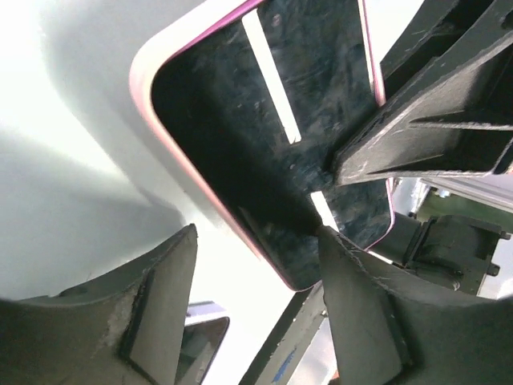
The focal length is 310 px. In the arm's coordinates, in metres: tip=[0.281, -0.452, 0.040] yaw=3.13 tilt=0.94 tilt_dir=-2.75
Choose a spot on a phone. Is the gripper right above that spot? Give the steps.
Phone: at (259, 99)
Spot straight below the gripper: (255, 232)
Error right in the picture ≈ -0.011 m
Error up in the picture ≈ 0.067 m
Picture right, in the arm's axes = (cos(yaw), sin(yaw)) = (cos(3.13), sin(3.13)) = (-1.000, 0.012)
Picture up, in the arm's axes = (-sin(yaw), cos(yaw)) = (-0.012, -1.000)
Move = error right × picture right + error up × picture up = -0.011 × (-1.000, 0.012) + 0.067 × (-0.012, -1.000) = (0.010, -0.067) m
Target = tip + move = (0.281, -0.452) + (0.010, -0.067) = (0.291, -0.519) m
Length of the move = √(0.010² + (-0.067)²) = 0.068 m
Lined up (within 0.02 m)? 0.068 ≥ 0.02, so no
